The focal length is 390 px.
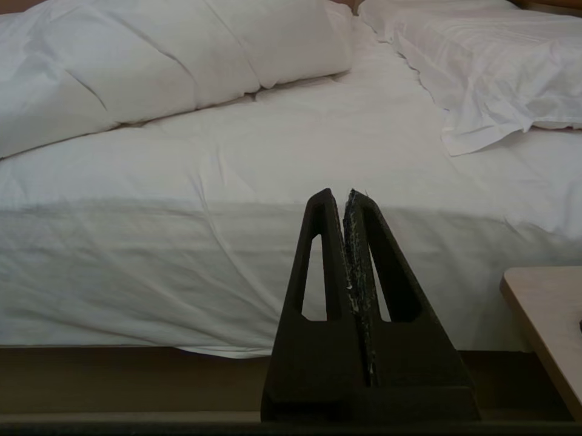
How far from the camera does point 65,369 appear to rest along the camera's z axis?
69.8cm

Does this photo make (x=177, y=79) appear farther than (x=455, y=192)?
Yes

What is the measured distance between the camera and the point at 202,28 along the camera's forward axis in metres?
0.609

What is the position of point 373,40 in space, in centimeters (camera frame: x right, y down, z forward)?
(24.8, -53.2, 116.3)

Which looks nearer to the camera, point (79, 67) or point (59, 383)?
point (79, 67)

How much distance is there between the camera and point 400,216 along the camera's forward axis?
43.7 centimetres

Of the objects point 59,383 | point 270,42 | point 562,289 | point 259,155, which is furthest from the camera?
point 59,383

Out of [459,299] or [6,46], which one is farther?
[6,46]

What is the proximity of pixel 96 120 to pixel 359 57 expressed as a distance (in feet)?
2.177

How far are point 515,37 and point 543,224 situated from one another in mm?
348

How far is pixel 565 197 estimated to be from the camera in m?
0.436

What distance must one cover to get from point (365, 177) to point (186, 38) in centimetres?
36.0

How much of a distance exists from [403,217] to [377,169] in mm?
72

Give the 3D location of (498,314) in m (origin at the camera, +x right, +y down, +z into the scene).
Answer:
(0.262, 0.122, 0.480)

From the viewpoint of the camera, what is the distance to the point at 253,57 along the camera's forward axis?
0.656m

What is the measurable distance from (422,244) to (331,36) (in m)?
0.474

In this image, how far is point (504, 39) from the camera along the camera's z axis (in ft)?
1.870

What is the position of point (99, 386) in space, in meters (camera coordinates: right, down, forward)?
(-0.341, 0.300, 0.719)

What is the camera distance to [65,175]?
0.505m

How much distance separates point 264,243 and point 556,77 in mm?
426

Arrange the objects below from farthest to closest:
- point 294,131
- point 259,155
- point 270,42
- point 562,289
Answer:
1. point 270,42
2. point 294,131
3. point 259,155
4. point 562,289

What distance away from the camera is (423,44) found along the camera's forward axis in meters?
0.826

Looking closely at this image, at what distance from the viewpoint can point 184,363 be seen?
66.0cm
